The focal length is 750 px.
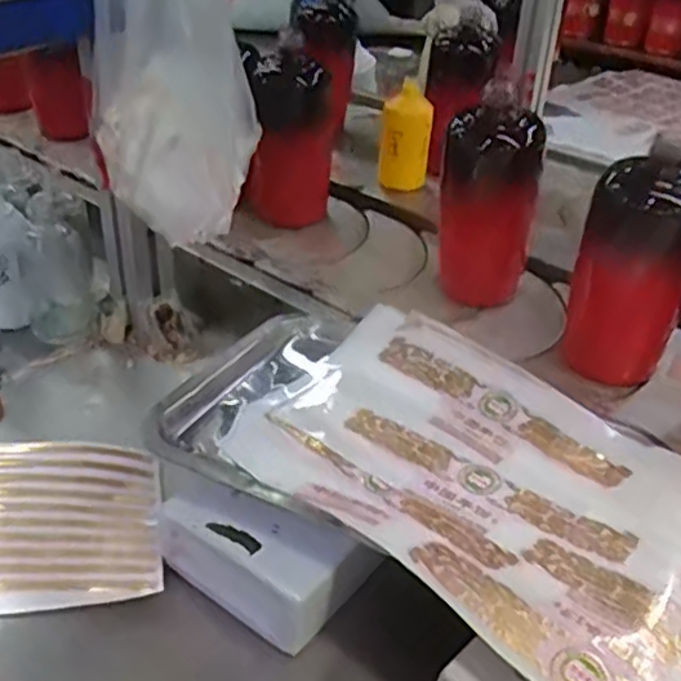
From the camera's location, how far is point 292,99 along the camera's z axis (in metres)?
0.726

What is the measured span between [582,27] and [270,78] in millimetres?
1005

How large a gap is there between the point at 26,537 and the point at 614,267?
0.441 m

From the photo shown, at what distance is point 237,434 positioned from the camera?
0.478 m

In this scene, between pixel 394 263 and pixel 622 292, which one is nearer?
pixel 622 292

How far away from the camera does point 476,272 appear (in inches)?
26.19

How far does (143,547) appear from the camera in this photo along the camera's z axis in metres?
0.454

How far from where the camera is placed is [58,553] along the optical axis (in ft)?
1.472

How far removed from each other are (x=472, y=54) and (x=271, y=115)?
0.876ft

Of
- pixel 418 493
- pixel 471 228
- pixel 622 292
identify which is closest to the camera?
pixel 418 493

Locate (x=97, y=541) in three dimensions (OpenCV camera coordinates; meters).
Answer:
(-0.147, 0.121, 0.456)

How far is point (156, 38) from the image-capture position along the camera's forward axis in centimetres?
46.8

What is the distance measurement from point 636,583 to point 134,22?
0.424 metres

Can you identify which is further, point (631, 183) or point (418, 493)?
point (631, 183)

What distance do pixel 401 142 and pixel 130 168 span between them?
0.388 metres

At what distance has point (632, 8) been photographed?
4.638ft

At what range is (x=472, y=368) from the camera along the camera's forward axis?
21.54 inches

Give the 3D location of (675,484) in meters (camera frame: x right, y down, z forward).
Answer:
(0.201, 0.086, 0.456)

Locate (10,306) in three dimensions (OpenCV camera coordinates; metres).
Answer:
(-0.281, -0.029, 0.639)

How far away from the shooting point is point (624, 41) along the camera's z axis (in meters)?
1.444

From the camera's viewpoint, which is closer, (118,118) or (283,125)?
(118,118)

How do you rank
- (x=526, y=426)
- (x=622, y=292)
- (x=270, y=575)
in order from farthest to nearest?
(x=622, y=292) > (x=526, y=426) > (x=270, y=575)

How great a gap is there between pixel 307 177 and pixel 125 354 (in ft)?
0.892
